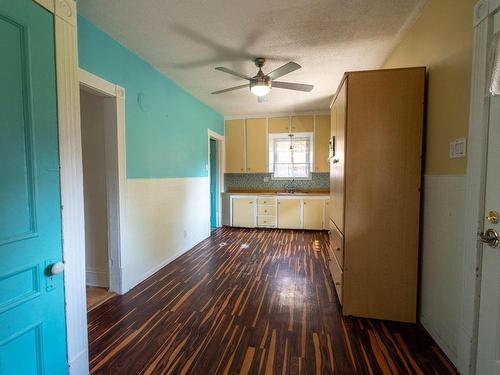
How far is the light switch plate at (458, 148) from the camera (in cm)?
149.3
